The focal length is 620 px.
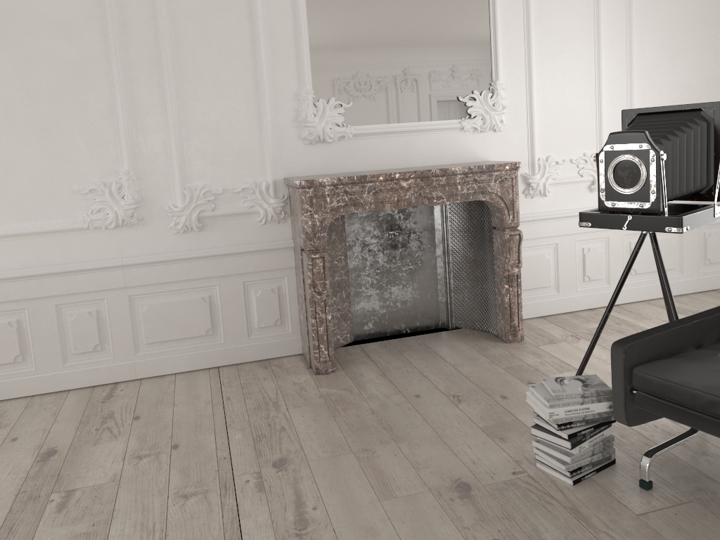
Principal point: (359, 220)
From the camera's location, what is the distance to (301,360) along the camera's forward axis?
4235mm

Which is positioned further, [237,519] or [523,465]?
[523,465]

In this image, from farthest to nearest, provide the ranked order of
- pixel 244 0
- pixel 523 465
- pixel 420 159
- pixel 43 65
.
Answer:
pixel 420 159 → pixel 244 0 → pixel 43 65 → pixel 523 465

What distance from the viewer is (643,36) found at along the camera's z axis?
15.9 ft

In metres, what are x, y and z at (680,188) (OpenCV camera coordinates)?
(1.56, -0.16, 3.02)

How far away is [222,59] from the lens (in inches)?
158

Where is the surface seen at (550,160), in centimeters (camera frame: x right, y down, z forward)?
(145, -45, 472)

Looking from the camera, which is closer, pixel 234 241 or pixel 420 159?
pixel 234 241

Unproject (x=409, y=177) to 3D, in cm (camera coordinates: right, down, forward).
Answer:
(31, -27, 394)

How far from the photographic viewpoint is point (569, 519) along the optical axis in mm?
2314

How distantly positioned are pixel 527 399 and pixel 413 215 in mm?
2080

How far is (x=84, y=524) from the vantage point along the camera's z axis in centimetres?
250

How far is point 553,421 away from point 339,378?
161cm

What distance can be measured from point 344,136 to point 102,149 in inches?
61.4

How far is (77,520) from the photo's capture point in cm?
253

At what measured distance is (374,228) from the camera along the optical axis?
14.9 ft

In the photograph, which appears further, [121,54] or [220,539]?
[121,54]

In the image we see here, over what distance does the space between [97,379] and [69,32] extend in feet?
7.14

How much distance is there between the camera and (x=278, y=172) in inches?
165

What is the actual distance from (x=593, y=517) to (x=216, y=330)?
2.65 metres

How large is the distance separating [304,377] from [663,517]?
2.20m

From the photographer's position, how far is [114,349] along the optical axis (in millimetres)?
4025

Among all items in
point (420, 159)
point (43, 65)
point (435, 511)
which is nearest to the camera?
point (435, 511)
